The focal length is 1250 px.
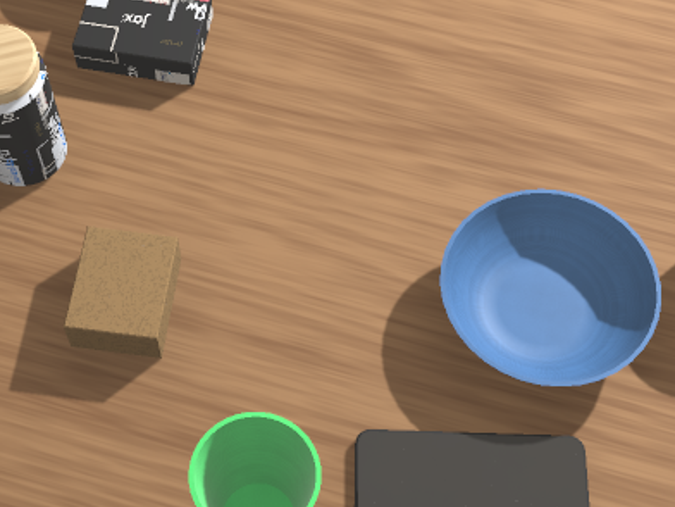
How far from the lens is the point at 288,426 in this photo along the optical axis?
718mm

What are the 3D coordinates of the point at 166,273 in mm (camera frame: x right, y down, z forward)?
(-115, 13, 830)

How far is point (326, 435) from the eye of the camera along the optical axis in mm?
817

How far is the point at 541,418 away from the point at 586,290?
9.9 cm

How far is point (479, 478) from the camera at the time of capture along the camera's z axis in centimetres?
79.9

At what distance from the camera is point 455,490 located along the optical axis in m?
0.795

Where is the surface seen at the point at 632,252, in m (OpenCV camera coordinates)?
(0.199, 0.000, 0.856)

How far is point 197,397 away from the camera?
2.709 feet

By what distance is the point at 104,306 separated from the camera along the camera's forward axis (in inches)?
32.18

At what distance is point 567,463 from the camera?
806 millimetres

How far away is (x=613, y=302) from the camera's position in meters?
0.859

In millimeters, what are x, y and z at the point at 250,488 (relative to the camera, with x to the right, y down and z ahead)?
(-56, 151, 794)

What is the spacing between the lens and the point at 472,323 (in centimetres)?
84.5
